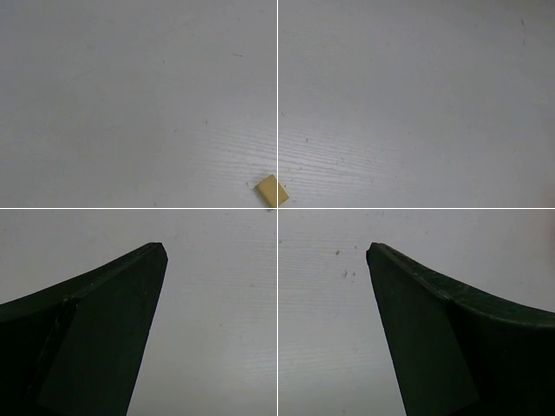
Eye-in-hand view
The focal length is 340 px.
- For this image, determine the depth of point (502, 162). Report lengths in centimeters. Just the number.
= 48.1
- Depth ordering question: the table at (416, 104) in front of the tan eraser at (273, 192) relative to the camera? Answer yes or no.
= no
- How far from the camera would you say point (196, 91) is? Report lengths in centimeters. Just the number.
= 36.3
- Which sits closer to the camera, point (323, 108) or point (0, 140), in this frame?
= point (0, 140)
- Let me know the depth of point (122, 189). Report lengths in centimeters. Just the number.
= 33.3
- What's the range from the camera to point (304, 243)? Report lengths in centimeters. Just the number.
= 38.3
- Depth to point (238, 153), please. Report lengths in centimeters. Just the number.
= 37.0
